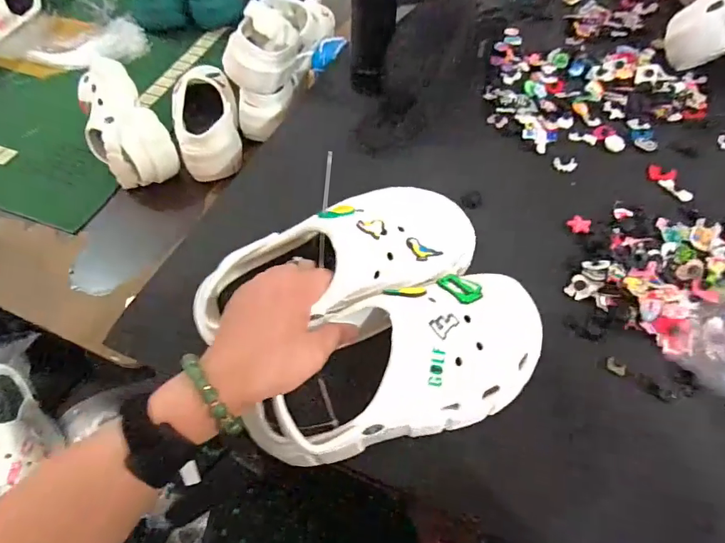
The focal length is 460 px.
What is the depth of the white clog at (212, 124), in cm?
77.9
